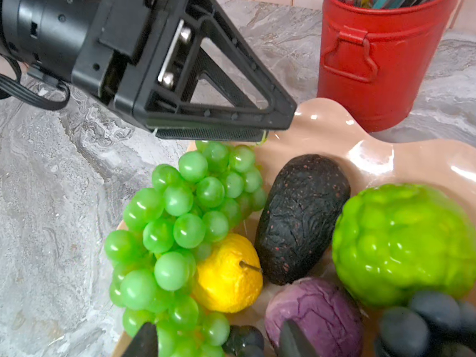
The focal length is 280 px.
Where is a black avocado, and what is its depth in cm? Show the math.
Location: (308, 194)
Opposite edges: (272, 283), (324, 156)
Span in the image = √((324 − 272)² + (283 − 156)²) = 137 px
Actual span ≈ 8.9 cm
Distance = focal length × actual span ÷ span in the image = 280 × 8.9 ÷ 137 = 18.2 cm
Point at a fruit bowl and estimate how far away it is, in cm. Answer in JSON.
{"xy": [447, 164], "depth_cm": 17.4}
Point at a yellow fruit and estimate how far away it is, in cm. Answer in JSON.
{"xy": [228, 284], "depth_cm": 17.5}
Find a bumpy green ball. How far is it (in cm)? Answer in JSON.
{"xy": [406, 246], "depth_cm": 13.4}
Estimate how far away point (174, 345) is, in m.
0.165
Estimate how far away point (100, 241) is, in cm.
28.4
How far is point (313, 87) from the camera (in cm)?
32.0
